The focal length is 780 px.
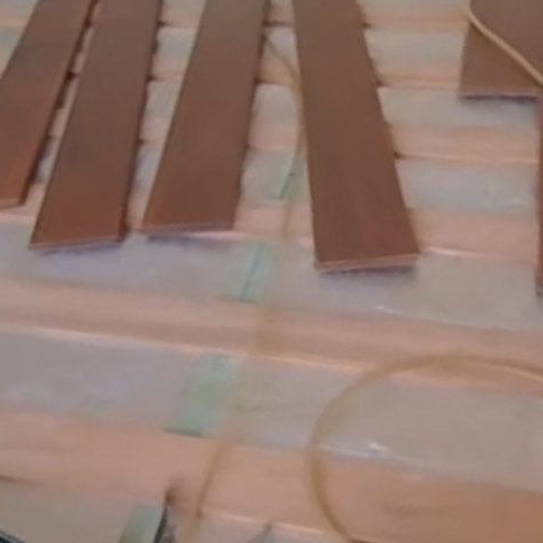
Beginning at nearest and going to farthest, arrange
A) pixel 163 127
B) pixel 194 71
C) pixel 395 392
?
pixel 395 392, pixel 163 127, pixel 194 71

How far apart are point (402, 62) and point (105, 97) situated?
51.5 cm

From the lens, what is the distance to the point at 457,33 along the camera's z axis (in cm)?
139.8

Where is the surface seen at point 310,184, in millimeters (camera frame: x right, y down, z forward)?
(54, -122, 1105)

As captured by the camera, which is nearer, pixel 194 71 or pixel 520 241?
pixel 520 241

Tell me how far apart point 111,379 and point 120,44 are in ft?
2.806

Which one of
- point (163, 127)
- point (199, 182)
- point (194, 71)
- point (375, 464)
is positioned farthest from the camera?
point (194, 71)

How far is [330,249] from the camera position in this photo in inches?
39.65

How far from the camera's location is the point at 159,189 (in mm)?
1137

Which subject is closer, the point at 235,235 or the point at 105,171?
the point at 235,235

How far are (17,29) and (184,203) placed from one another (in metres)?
0.778

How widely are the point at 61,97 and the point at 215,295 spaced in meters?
0.606

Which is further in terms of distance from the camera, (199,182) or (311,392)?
(199,182)

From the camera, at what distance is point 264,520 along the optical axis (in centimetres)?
73.6

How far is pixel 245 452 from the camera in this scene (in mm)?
790

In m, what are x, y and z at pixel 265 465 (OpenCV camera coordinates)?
(-0.006, 0.193, 0.773)

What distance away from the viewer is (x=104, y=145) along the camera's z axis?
4.024 feet

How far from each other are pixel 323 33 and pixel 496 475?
950mm

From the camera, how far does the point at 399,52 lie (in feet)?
4.562

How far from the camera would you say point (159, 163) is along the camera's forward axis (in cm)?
117.7

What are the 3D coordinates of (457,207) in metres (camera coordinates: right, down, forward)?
(0.254, -0.087, 1.071)

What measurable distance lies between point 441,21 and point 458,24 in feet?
0.117

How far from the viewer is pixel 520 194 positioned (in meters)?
1.056
